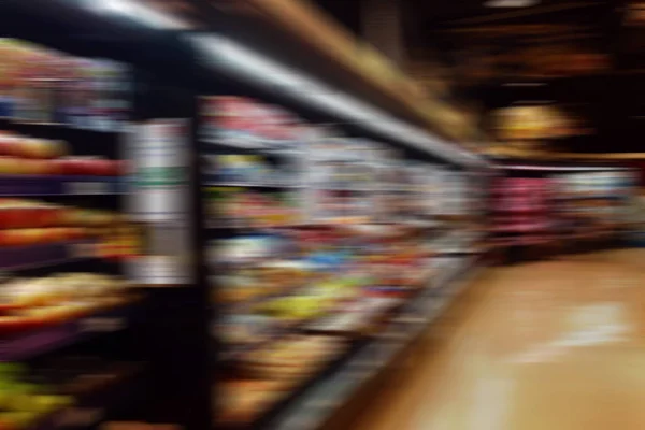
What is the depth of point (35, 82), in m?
2.072
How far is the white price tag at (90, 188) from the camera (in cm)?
220.7
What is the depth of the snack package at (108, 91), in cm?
221.9
